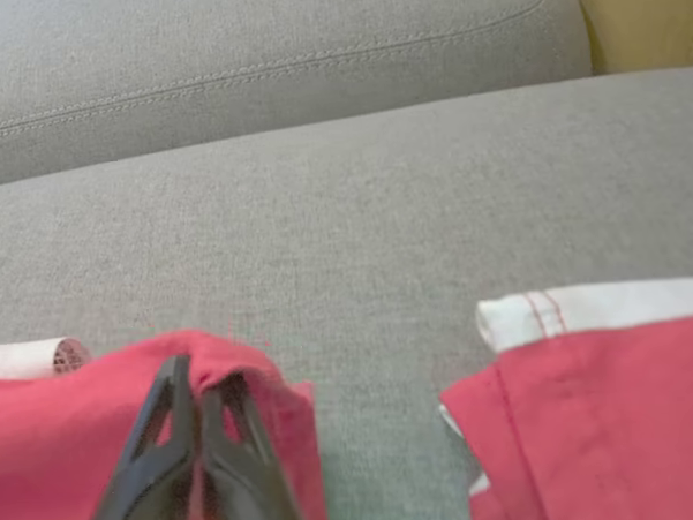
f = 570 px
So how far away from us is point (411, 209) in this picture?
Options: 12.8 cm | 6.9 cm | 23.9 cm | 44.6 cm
23.9 cm
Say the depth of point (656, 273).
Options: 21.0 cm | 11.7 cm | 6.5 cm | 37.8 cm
21.0 cm
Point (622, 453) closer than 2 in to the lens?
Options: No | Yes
No
